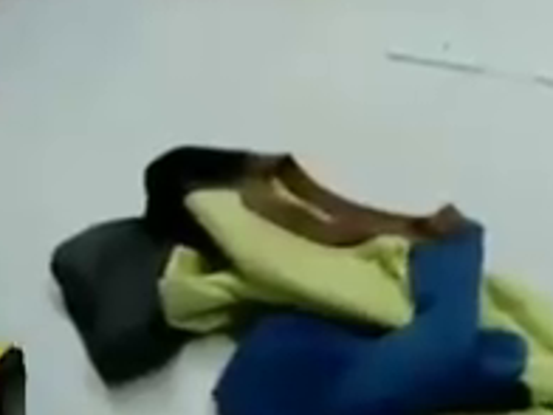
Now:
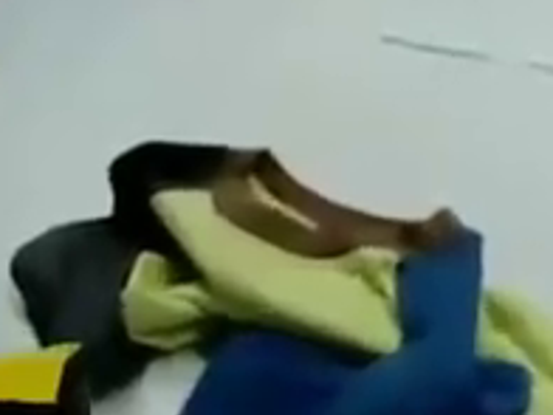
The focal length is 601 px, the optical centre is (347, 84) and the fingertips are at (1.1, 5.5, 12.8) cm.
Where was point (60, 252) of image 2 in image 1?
[98, 248]
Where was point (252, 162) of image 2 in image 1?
[275, 165]
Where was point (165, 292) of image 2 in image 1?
[201, 280]
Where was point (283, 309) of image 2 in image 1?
[308, 292]
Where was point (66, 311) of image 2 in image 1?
[106, 301]
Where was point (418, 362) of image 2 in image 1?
[427, 333]
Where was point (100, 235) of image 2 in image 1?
[134, 232]
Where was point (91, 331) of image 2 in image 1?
[131, 318]
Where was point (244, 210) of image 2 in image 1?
[270, 206]
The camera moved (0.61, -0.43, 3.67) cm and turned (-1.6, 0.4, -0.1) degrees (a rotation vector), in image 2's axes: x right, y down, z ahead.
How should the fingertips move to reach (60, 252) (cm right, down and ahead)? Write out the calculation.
Same point in image 1: (98, 248)
Lens distortion: too large to triangulate
Depth ≈ 30.2 cm
Right of the camera ≈ -16.2 cm
Down from the camera ≈ 9.5 cm
Offset = (right, down, depth) − fingertips = (-16.2, 9.5, 30.2) − (1.1, 5.5, 12.8) = (-17.3, 4.0, 17.4) cm
If I closed now, would that point be between the fingertips? no
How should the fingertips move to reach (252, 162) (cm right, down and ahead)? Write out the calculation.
Same point in image 1: (275, 165)
Lens distortion: small
Without the rotation = (275, 165) rotated by (1.6, -0.4, 0.1) degrees = (271, 148)
Disparity in x = 271 − 252 = 19 px
Pixels from centre = 271 − 347 = -76 px
Depth = (focal length × move right − pixels from centre × move ahead) / disparity = (601 × 0.61 − (-76) × 3.67) / 19 = (366.61 − (-278.92)) / 19 = 645.53 / 19 = 34.0 cm
Right of the camera ≈ -5.5 cm
Down from the camera ≈ 4.5 cm
Offset = (right, down, depth) − fingertips = (-5.5, 4.5, 34.0) − (1.1, 5.5, 12.8) = (-6.6, -1.0, 21.2) cm
If I closed now, would that point be between the fingertips? no
